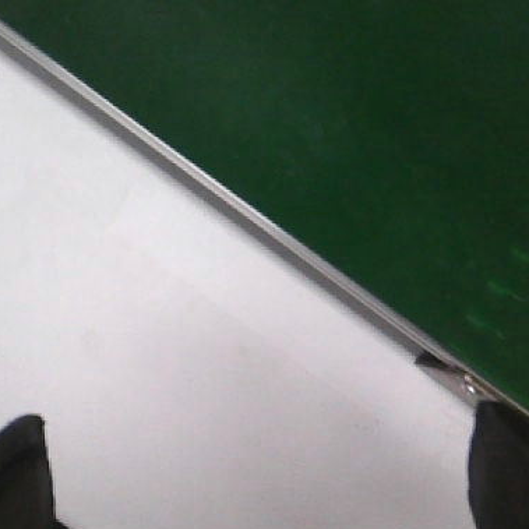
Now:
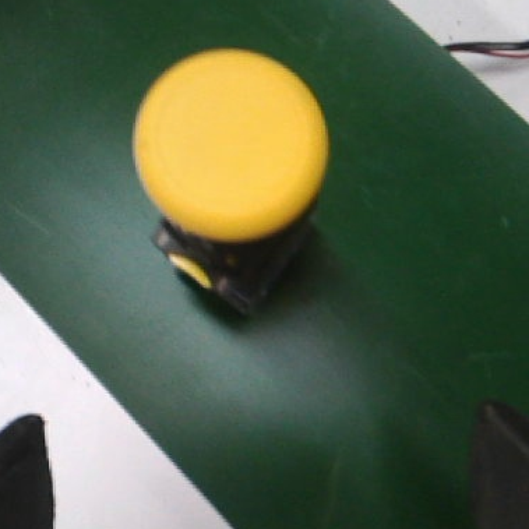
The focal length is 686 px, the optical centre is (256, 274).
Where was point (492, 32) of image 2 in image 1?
out of view
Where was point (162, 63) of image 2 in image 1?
out of view
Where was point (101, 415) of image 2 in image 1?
[20, 103]
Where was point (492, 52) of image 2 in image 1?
out of view
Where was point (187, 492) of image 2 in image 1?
[102, 150]
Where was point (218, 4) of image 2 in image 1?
out of view
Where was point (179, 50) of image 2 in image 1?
out of view
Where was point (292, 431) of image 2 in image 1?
[153, 40]
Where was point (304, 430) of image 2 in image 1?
[162, 37]
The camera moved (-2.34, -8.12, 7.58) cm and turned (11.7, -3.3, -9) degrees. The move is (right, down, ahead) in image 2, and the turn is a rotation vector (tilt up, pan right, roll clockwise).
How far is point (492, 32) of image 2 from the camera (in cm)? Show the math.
Match in image 1: out of view, so can't triangulate
Estimated depth ≈ 30.3 cm
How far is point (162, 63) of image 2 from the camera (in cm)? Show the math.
Match in image 1: out of view, so can't triangulate
Estimated depth ≈ 22.2 cm
